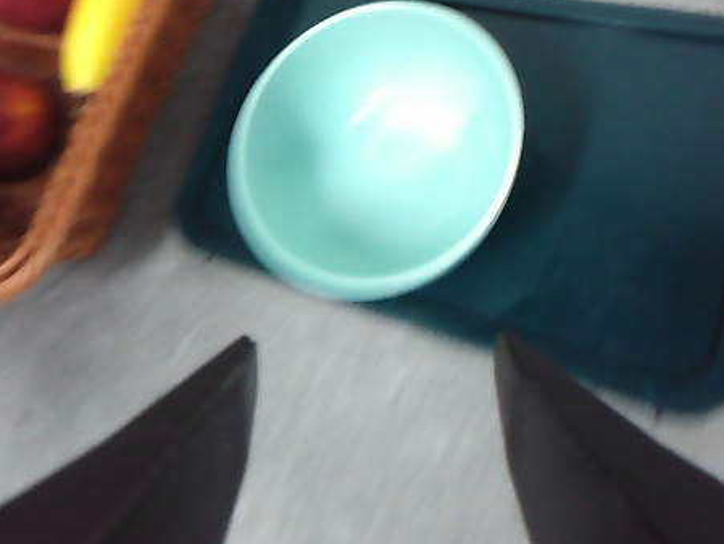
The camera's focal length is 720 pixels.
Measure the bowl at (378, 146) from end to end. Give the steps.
Real size ≈ 12.6 cm
Edge pixels: (306, 289), (446, 9)
Size in pixels = √((446 - 306)² + (289 - 9)²) = 313 px
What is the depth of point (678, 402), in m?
0.272
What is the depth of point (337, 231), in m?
0.319
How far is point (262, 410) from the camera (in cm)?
32.9
